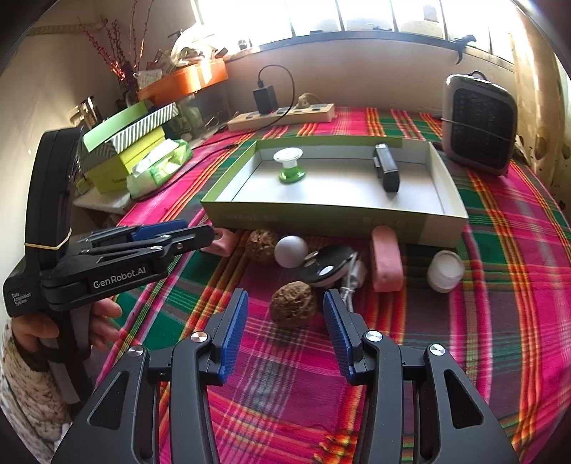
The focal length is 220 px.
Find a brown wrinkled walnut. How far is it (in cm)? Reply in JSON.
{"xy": [294, 303], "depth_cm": 12.5}
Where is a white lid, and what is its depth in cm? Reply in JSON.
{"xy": [445, 273], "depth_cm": 12.1}
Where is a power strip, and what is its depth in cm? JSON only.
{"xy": [322, 111], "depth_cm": 38.9}
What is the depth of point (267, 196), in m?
0.246
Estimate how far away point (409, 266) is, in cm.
15.0
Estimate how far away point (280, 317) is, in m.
0.126
